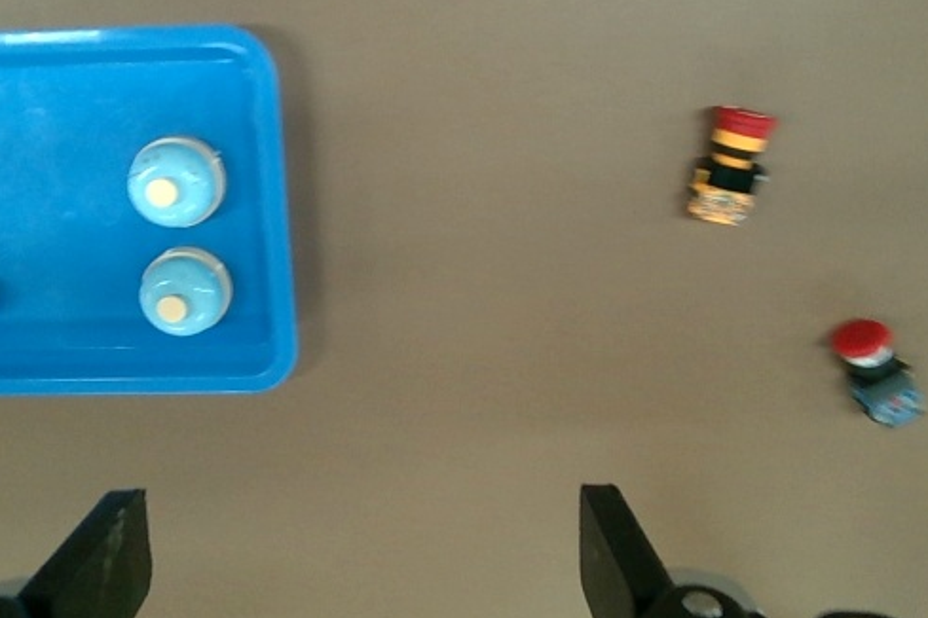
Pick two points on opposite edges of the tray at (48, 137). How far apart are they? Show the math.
Real span: about 26.3 cm
Edges: (42, 32), (54, 392)
Apparent span = sqrt((54 - 42)^2 + (392 - 32)^2) = 360 px
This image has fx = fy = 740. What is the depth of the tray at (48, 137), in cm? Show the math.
Depth = focal length * real span / apparent span = 740 * 26.3 / 360 = 54.1 cm
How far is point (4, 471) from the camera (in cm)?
60.7
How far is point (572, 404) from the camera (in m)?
0.575
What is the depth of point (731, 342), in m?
0.557
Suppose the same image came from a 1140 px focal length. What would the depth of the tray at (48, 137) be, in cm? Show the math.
Depth = focal length * real span / apparent span = 1140 * 26.3 / 360 = 83.3 cm
